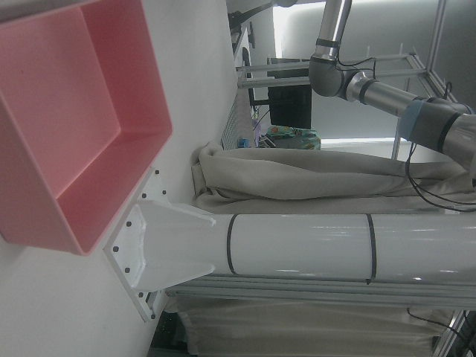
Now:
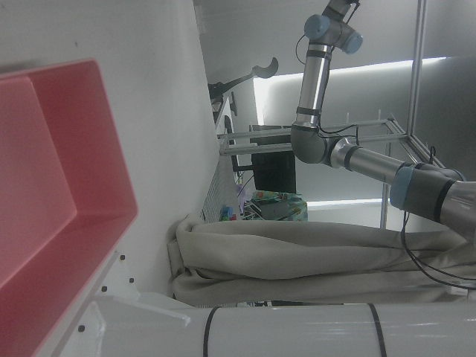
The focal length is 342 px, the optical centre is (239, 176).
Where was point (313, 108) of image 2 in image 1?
[333, 40]
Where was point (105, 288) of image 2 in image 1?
[144, 195]
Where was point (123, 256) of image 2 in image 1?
[157, 171]
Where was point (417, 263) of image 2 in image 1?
[417, 190]
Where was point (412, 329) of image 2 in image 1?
[400, 233]
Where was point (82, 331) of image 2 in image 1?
[129, 226]
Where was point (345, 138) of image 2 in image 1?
[362, 72]
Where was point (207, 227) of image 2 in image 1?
[227, 153]
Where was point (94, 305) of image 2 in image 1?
[137, 207]
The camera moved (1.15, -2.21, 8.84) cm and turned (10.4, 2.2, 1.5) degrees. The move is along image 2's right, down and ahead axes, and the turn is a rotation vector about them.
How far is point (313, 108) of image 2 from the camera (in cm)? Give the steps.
Match in image 1: (333, 40)
Lens distortion: small
Without the rotation = (333, 40) rotated by (-10.4, -2.2, -1.5) degrees = (312, 107)
Disparity in x = 312 − 313 = -1 px, too small to triangulate
Estimated depth ≈ 114.1 cm
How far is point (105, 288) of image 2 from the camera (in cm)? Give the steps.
Match in image 1: (144, 195)
Lens distortion: small
Without the rotation = (144, 195) rotated by (-10.4, -2.2, -1.5) degrees = (128, 262)
Disparity in y = 262 − 288 = -26 px
Pixels from centre = 262 − 176 = 86 px
Depth = (focal length × move down − pixels from centre × move ahead) / disparity = (342 × (-2.21) − 86 × 8.84) / (-26) = (-755.82 − 760.24) / (-26) = -1516.06 / (-26) = 58.3 cm
